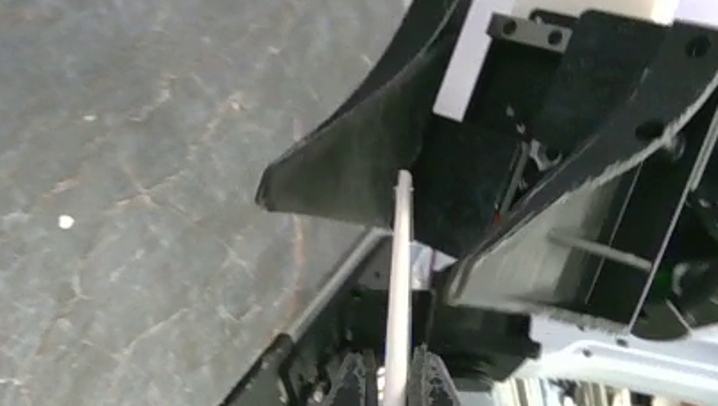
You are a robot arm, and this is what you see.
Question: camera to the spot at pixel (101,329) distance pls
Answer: 395 mm

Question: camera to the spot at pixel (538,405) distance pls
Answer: 1097 mm

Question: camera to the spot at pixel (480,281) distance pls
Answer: 201 mm

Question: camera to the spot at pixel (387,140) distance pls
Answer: 282 mm

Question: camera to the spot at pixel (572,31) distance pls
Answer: 286 mm

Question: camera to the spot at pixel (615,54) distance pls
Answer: 267 mm

